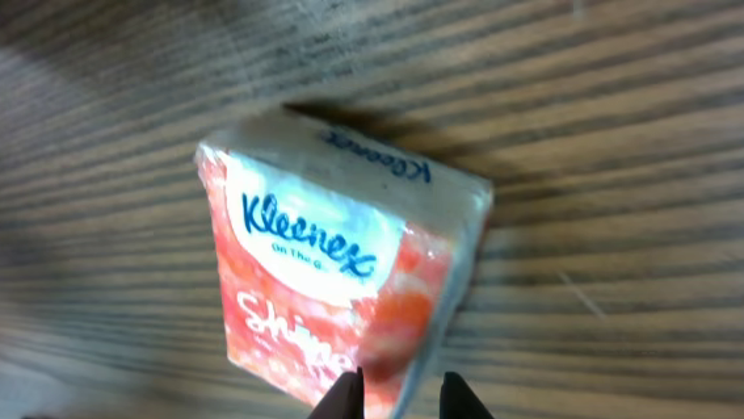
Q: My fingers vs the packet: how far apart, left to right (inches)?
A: 0.4 inches to the left
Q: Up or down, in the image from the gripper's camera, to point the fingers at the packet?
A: up
